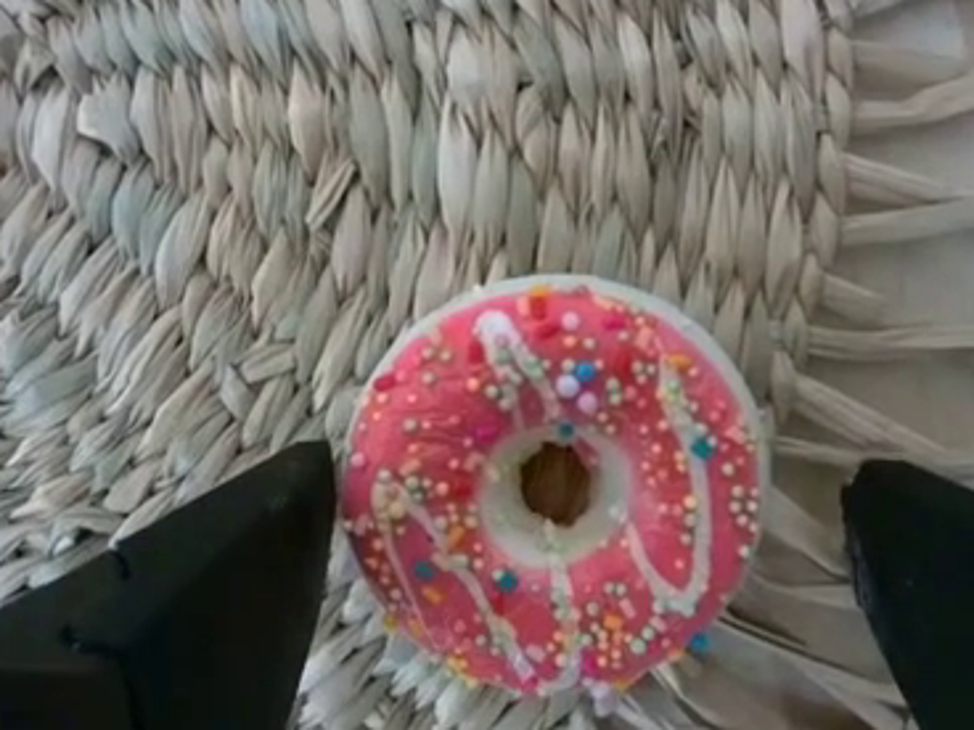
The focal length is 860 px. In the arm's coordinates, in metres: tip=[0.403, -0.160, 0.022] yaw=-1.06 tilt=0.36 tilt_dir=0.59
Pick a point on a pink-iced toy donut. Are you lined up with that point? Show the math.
Pink-iced toy donut: pixel (554, 474)
Where the gripper would land: (597, 484)
Error right in the image ~ -0.005 m
Error up in the image ~ 0.003 m
Image right, in the arm's axes = (cos(yaw), sin(yaw)) = (cos(-1.06), sin(-1.06)) = (0.489, -0.872)
Image up, in the arm's axes = (-sin(yaw), cos(yaw)) = (0.872, 0.489)
Move = error right * image right + error up * image up = -0.005 * (0.489, -0.872) + 0.003 * (0.872, 0.489) = (0.000, 0.006) m
Target = tip + move = (0.403, -0.160) + (0.000, 0.006) = (0.403, -0.154) m
Distance to move = sqrt(0.000**2 + 0.006**2) = 0.006 m
Lined up (within 0.02 m)? 0.006 < 0.02, so yes
